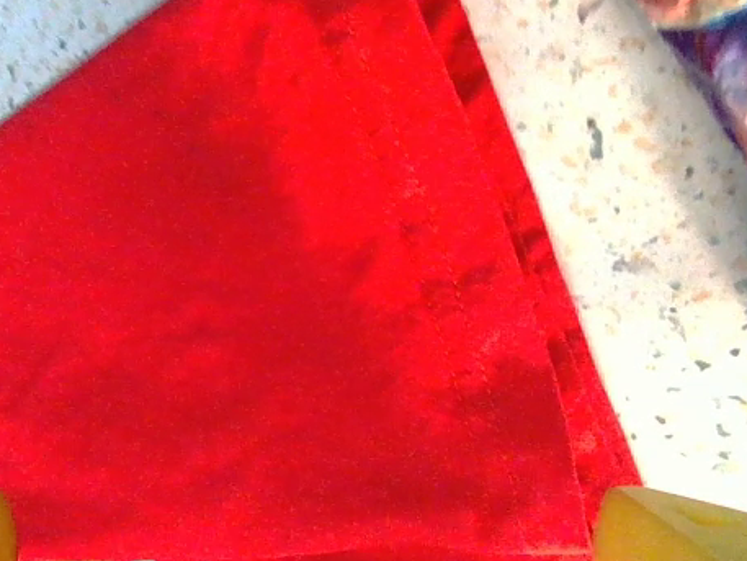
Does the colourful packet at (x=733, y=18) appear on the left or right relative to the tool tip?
Right.

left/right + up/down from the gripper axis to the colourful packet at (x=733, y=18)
58 millimeters right, then 67 millimeters up.

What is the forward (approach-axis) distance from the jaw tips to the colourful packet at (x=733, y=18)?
25 millimeters.

